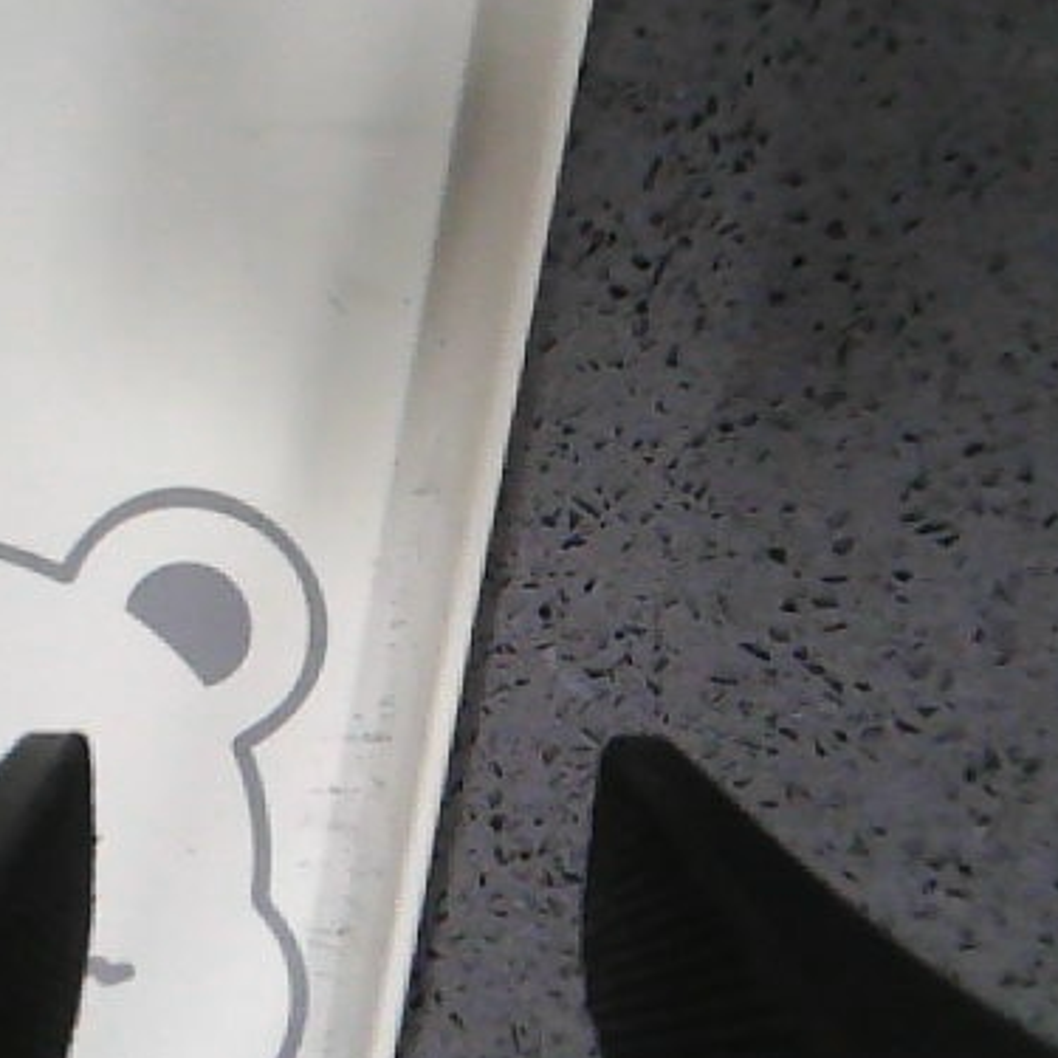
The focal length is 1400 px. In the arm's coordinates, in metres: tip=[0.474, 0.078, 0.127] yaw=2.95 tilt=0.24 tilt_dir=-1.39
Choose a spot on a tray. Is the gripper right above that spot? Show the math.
Tray: pixel (46, 235)
Where the gripper would land: (387, 641)
Gap right in the image ≈ -0.047 m
Gap up in the image ≈ 0.052 m
Image right, in the arm's axes = (cos(yaw), sin(yaw)) = (cos(2.95), sin(2.95)) = (-0.982, 0.190)
Image up, in the arm's axes = (-sin(yaw), cos(yaw)) = (-0.190, -0.982)
Move = gap right · image right + gap up · image up = -0.047 · (-0.982, 0.190) + 0.052 · (-0.190, -0.982) = (0.036, -0.060) m
Target = tip + move = (0.474, 0.078) + (0.036, -0.060) = (0.510, 0.018) m
Distance to move = √(0.036² + (-0.060)²) = 0.070 m
Lined up (within 0.02 m)? 0.070 ≥ 0.02, so no
